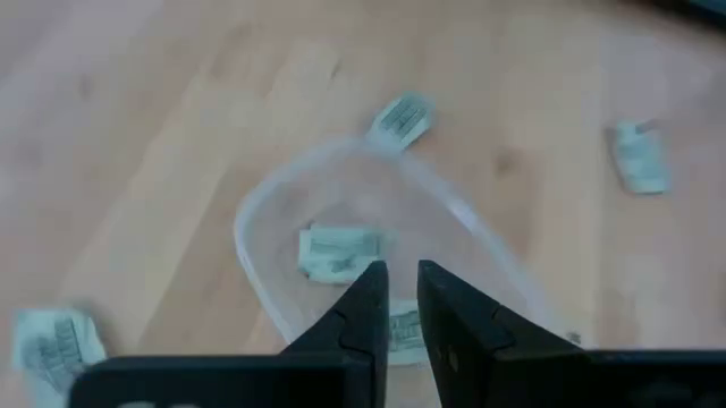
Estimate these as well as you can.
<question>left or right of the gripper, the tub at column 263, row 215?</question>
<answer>Left.</answer>
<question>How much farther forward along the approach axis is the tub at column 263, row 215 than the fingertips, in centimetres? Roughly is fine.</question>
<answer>9 cm.</answer>
